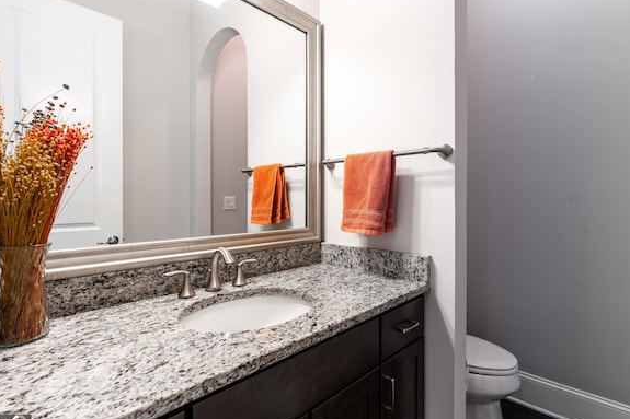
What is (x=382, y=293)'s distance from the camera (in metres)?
1.01

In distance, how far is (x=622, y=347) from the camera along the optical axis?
1498 mm

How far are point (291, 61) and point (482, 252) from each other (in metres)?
1.55

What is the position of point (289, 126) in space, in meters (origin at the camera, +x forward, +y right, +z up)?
(1.43, -0.11, 0.38)

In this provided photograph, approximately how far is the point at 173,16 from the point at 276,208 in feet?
2.57

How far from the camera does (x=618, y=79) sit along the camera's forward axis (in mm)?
1495

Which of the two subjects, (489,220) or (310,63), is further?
(489,220)

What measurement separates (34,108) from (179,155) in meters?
0.38

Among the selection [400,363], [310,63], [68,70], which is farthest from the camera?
[310,63]

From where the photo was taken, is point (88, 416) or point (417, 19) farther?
point (417, 19)

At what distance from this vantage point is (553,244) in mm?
1682

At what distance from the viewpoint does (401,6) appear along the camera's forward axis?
1199 millimetres

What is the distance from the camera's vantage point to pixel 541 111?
1715mm

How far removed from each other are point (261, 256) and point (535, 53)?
1834 millimetres

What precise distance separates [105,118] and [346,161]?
33.0 inches

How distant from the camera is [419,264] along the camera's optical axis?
1147 mm

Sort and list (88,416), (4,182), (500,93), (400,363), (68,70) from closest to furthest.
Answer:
1. (88,416)
2. (4,182)
3. (68,70)
4. (400,363)
5. (500,93)

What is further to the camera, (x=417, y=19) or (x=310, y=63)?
(x=310, y=63)

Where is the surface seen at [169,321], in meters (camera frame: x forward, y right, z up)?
(0.77, -0.36, -0.27)

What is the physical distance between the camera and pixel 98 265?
854 millimetres

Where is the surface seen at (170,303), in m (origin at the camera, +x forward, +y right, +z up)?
(0.90, -0.41, -0.27)

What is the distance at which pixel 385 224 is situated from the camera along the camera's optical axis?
118 cm

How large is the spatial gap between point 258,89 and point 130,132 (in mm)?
573
